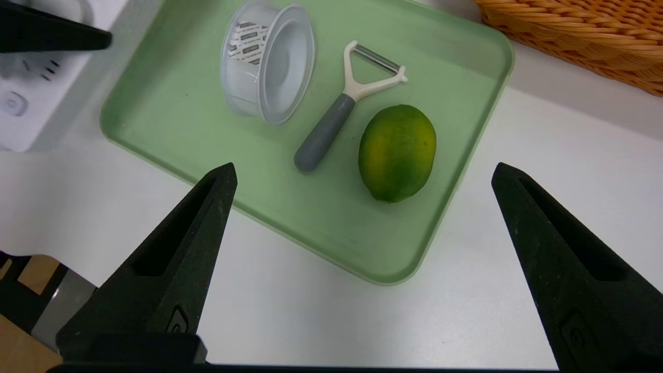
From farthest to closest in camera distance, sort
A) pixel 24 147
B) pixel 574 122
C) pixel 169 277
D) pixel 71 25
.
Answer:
pixel 574 122 → pixel 24 147 → pixel 71 25 → pixel 169 277

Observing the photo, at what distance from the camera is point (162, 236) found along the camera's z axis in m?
0.08

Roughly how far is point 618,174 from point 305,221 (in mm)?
287

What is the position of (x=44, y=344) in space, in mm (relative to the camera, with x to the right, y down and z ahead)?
(-399, 215, 460)

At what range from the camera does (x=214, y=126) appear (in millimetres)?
362

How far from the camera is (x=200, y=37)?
383 mm

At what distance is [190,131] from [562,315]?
36.8cm

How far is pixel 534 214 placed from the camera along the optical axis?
0.09 meters

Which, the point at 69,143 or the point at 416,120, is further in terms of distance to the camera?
the point at 69,143

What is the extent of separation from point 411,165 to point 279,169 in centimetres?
14.0

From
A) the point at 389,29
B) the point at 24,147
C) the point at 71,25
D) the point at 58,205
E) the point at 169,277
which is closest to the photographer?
the point at 169,277

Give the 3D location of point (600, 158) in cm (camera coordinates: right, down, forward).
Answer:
(24.0, -2.7, 30.0)

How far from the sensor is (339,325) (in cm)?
30.9

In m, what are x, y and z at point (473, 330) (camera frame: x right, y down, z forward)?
(0.122, 0.124, 0.292)

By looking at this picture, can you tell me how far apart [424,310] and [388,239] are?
2.77 inches

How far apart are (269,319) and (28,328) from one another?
40.7 cm

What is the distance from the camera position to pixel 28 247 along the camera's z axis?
0.37 metres

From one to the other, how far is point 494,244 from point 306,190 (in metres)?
0.18

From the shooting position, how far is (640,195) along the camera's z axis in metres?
0.29

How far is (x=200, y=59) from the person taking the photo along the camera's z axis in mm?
379

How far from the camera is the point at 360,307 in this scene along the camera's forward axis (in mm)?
309

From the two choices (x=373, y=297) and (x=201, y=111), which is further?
(x=201, y=111)
